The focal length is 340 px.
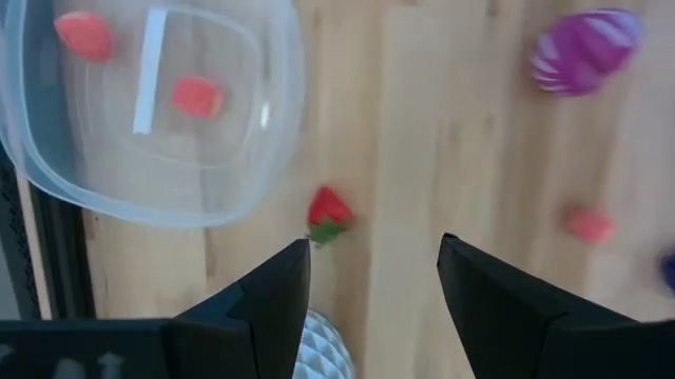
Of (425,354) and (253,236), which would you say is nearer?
(253,236)

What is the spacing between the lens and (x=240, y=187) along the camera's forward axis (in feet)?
0.852

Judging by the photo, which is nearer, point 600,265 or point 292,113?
point 292,113

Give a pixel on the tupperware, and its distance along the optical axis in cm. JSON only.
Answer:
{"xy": [158, 116], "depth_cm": 24.3}

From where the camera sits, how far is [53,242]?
0.250 meters

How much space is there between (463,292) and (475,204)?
18.9cm

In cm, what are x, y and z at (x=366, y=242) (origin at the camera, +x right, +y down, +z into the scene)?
(2.0, 3.9, 26.9)

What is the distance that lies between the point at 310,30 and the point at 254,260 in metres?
0.178

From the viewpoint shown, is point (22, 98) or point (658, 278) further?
point (658, 278)

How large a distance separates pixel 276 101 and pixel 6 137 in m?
0.165

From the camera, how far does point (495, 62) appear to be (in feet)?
0.784

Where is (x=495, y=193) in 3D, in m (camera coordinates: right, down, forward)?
(0.117, 0.000, 0.259)

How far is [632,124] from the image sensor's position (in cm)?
24.7

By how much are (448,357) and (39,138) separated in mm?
344

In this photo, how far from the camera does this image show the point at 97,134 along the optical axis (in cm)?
24.7

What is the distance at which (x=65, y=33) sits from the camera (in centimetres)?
21.0

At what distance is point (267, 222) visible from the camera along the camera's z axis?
0.873 feet

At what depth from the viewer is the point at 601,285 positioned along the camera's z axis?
0.900 ft
